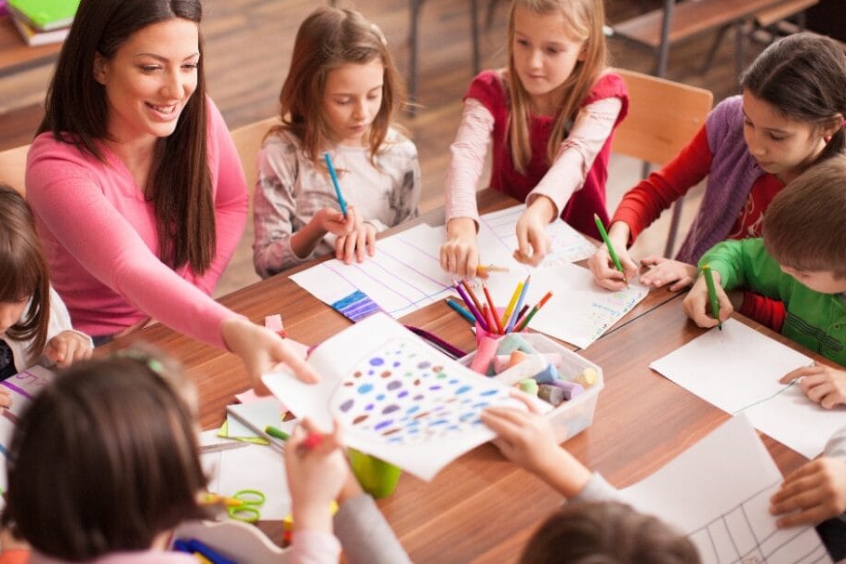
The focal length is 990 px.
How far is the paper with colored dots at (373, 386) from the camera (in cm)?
120.2
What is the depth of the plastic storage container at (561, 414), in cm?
132.3
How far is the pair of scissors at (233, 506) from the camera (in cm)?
119.3
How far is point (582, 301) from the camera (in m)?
1.606
